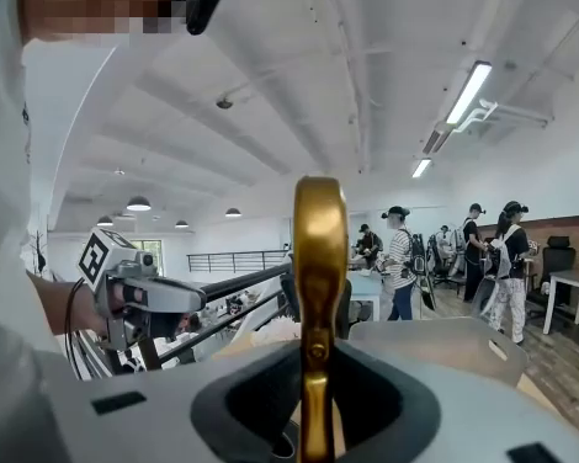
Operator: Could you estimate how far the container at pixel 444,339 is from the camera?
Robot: Looking through the camera, the container at pixel 444,339 is about 35.5 cm away.
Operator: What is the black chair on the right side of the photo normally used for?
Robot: It is normally used for sitting, typically while working at a desk.
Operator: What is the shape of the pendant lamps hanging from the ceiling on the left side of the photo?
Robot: Dome-shaped
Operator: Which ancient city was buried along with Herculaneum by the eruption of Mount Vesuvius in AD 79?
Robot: Pompeii
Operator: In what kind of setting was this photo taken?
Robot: It was taken in a large indoor workspace with a white ceiling and several people standing about.
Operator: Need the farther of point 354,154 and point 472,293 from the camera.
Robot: For point 354,154 versus point 472,293, the deeper object is point 354,154.
